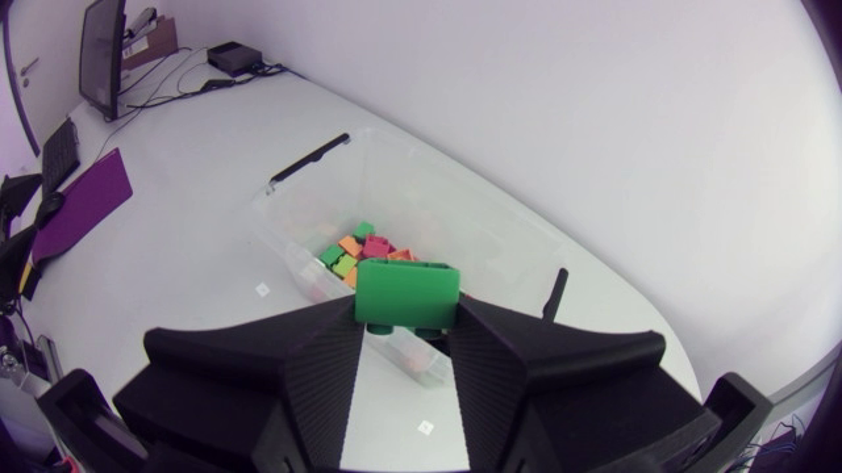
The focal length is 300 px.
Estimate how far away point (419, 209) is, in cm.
37.2
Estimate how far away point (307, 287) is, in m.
0.359
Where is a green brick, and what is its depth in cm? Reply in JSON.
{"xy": [408, 289], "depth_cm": 8.7}
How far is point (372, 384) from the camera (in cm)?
32.6
